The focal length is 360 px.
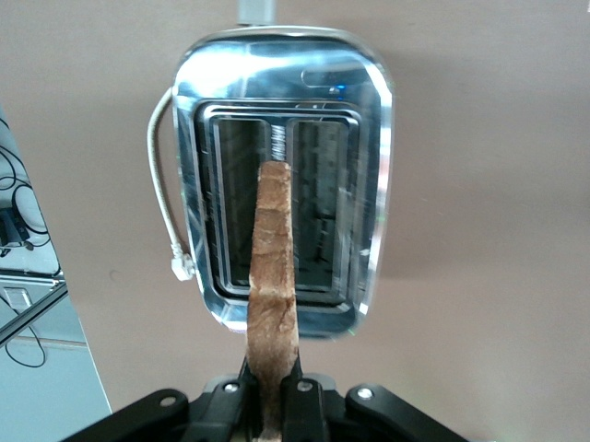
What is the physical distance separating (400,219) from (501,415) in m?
0.390

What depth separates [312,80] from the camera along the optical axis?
221 millimetres

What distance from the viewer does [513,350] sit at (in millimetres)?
512

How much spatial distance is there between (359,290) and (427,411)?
428mm

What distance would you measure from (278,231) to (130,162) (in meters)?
0.379

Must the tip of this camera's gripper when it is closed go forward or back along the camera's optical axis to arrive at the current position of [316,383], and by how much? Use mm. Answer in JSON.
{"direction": "back", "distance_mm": 43}

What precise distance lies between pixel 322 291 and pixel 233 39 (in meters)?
0.198

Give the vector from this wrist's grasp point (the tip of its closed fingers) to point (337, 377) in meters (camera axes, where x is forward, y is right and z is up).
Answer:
(0.420, 0.076, -0.188)

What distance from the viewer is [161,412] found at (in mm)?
103

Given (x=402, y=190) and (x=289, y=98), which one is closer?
(x=289, y=98)

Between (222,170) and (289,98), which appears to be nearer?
(289,98)

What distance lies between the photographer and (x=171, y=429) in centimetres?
10.5

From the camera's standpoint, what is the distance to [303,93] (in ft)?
0.740

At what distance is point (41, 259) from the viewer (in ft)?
5.048

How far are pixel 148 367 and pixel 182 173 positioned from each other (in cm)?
50.7

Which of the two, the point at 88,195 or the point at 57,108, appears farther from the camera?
the point at 88,195

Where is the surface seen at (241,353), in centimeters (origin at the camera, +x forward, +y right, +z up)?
(59.0, -9.2, -21.2)

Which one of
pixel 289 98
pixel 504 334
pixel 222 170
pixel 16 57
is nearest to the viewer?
pixel 289 98

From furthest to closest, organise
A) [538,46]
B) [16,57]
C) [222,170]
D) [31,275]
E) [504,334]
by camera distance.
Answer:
[31,275], [504,334], [16,57], [538,46], [222,170]

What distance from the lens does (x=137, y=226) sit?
50.7cm

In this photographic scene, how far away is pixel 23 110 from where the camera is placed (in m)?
0.454

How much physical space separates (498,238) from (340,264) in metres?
0.268

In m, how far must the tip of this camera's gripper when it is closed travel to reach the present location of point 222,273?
0.144

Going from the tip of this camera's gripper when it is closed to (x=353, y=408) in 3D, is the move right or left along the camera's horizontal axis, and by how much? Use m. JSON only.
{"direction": "right", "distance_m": 0.027}

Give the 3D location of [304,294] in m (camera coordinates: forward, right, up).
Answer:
(0.303, 0.006, -0.059)

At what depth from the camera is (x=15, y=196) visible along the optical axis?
54.83 inches

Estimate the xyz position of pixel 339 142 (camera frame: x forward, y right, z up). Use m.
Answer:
(0.241, 0.028, 0.056)
